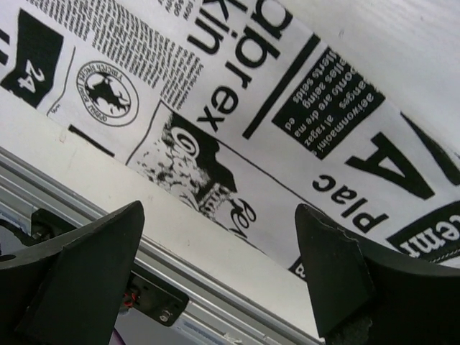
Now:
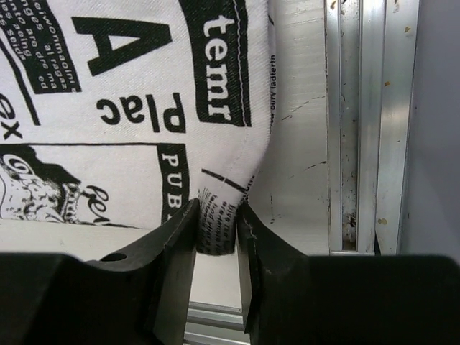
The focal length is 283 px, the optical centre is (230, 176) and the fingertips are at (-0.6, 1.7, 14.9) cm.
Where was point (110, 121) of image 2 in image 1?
[317, 187]
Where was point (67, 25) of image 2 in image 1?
[368, 129]
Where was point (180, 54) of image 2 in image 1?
[420, 205]
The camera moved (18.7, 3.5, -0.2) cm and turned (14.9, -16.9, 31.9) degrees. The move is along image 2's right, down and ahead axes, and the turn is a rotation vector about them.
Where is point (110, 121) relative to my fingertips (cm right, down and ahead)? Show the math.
Match in image 1: (317, 187)
Lens distortion: small
Without the rotation = (317, 187) rotated by (-14.9, 16.9, -31.9) degrees = (433, 184)
Parallax in x = 433 − 110 = 323 px
Pixels from centre = 433 − 230 = 203 px
Depth = (focal length × move right − pixels from centre × move ahead) ÷ parallax = (283 × 18.7 − 203 × (-0.2)) ÷ 323 = (5292.1 − (-40.6)) ÷ 323 = 5332.7 ÷ 323 = 16.5 cm
Right of the camera = (x − centre x) × depth ÷ focal length = (110 − 230) × 16.5 ÷ 283 = -7.0 cm
Down from the camera = (y − centre y) × depth ÷ focal length = (121 − 176) × 16.5 ÷ 283 = -3.2 cm
Offset = (right, down, depth) − fingertips = (-7.0, -3.2, 16.5) − (-0.6, 1.7, 14.9) = (-6.4, -4.9, 1.6) cm
Between the fingers? no
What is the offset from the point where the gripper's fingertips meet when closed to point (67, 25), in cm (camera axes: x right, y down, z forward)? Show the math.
Match in image 1: (368, 129)
Lens distortion: small
Without the rotation = (368, 129) rotated by (-14.9, 16.9, -31.9) degrees = (442, 98)
Parallax in x = 442 − 67 = 375 px
Pixels from centre = 442 − 230 = 212 px
Depth = (focal length × move right − pixels from centre × move ahead) ÷ parallax = (283 × 18.7 − 212 × (-0.2)) ÷ 375 = (5292.1 − (-42.4)) ÷ 375 = 5334.5 ÷ 375 = 14.2 cm
Right of the camera ≈ -8.3 cm
Down from the camera ≈ -7.7 cm
Offset = (right, down, depth) − fingertips = (-8.3, -7.7, 14.2) − (-0.6, 1.7, 14.9) = (-7.7, -9.4, -0.7) cm
Between the fingers? no
